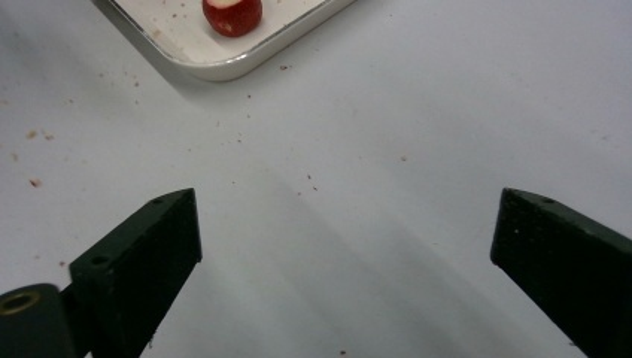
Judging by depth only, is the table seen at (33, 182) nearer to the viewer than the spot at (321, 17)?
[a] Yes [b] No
[a] Yes
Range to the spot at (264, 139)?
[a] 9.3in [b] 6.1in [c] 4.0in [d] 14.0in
[b] 6.1in
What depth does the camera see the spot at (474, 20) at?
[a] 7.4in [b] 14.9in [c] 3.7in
[a] 7.4in
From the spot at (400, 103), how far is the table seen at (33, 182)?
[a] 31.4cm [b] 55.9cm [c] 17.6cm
[c] 17.6cm
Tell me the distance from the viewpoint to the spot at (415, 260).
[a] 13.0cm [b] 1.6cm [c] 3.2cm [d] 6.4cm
[a] 13.0cm
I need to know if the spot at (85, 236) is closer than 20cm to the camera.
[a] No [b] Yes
[b] Yes
